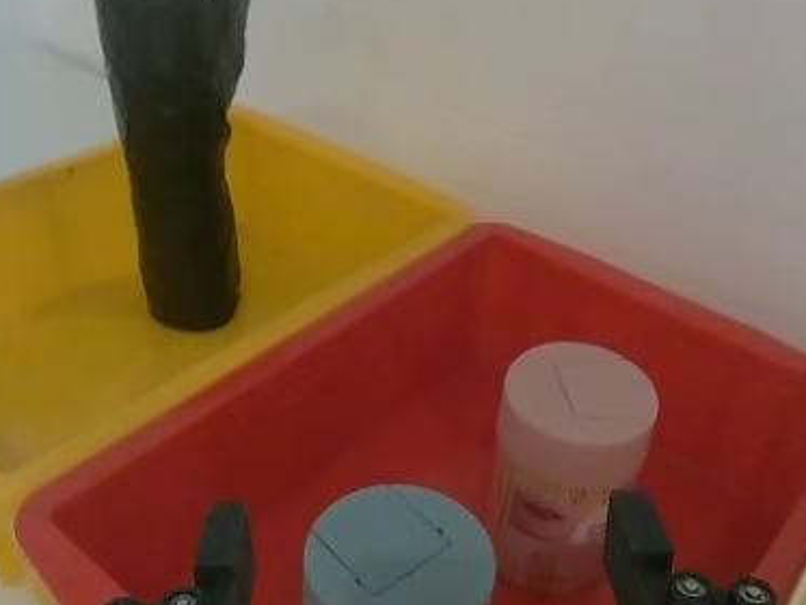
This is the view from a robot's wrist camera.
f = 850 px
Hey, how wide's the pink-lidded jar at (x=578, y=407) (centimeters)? 4.2 cm.
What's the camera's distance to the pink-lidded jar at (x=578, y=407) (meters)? 0.264 m.
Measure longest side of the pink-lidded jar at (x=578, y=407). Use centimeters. 8.8 cm.
